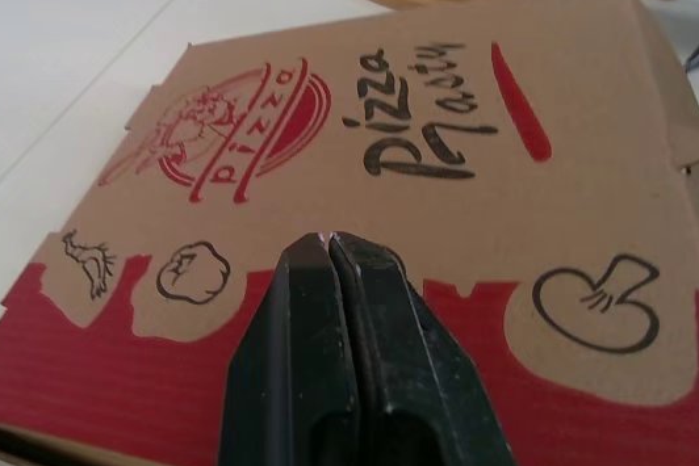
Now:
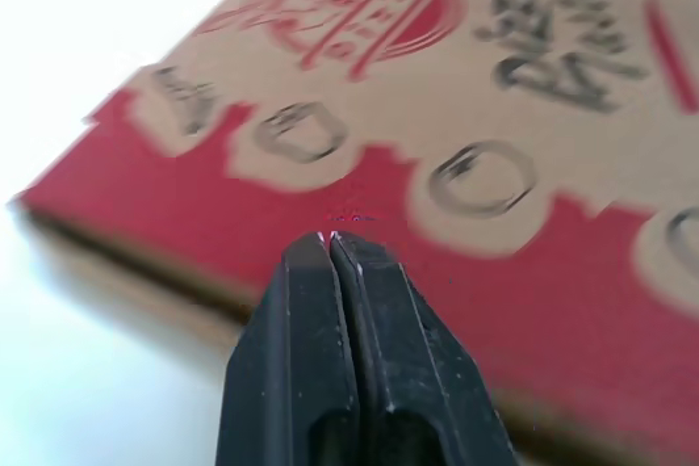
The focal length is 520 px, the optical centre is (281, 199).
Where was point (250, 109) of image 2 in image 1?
[148, 259]
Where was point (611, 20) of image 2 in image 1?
[459, 79]
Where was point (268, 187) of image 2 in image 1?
[169, 340]
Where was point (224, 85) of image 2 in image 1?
[123, 238]
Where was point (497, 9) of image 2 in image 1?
[363, 91]
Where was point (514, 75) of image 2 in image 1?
[381, 159]
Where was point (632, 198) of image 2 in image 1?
[499, 268]
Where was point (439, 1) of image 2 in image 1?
[307, 98]
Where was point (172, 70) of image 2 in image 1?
[76, 232]
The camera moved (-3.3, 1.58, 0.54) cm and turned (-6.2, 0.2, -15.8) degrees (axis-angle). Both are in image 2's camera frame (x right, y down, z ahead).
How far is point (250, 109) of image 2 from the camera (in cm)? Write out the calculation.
Match in image 1: (148, 259)
Lens distortion: small
Corrected for the turn = (148, 259) rotated by (6.2, -0.2, 15.8) degrees = (143, 165)
Disparity in x = 143 - 250 = -107 px
Pixels from centre = 143 - 281 = -138 px
Depth = (focal length · move right - pixels from centre · move ahead) / disparity = (520 · (-3.3) - (-138) · 0.54) / (-107) = (-1716 - (-74.52)) / (-107) = -1641.48 / (-107) = 15.3 cm
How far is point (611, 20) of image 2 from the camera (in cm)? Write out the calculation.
Match in image 1: (459, 79)
Lens distortion: small
Corrected for the turn = (459, 79) rotated by (6.2, -0.2, 15.8) degrees = (496, 74)
Disparity in x = 496 - 611 = -115 px
Pixels from centre = 496 - 281 = 215 px
Depth = (focal length · move right - pixels from centre · move ahead) / disparity = (520 · (-3.3) - 215 · 0.54) / (-115) = (-1716 - 116.1) / (-115) = -1832.1 / (-115) = 15.9 cm
